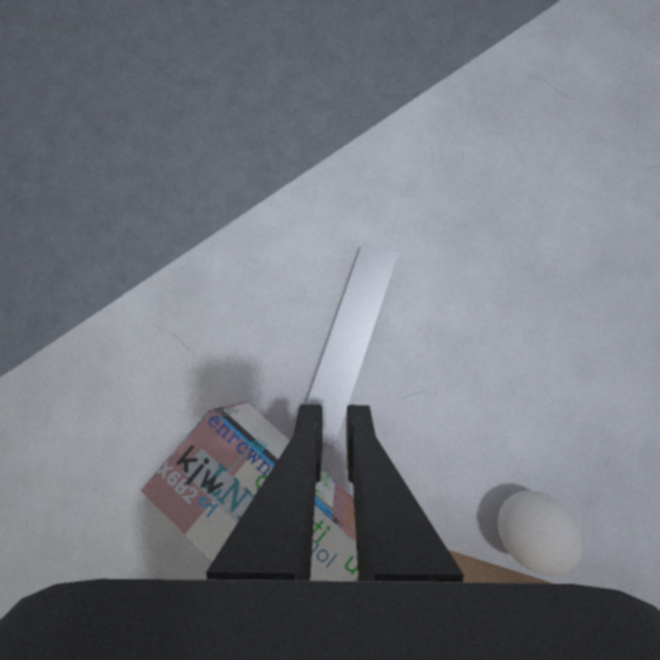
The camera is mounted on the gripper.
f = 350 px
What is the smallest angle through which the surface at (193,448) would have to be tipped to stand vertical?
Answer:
90°.
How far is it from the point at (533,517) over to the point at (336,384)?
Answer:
124 mm.
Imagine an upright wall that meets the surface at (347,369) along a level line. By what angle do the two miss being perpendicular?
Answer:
0°.
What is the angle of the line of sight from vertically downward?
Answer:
8°.
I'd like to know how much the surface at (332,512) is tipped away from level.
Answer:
90°.
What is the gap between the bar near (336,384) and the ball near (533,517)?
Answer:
99 mm.
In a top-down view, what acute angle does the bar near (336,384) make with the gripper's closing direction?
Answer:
71°.
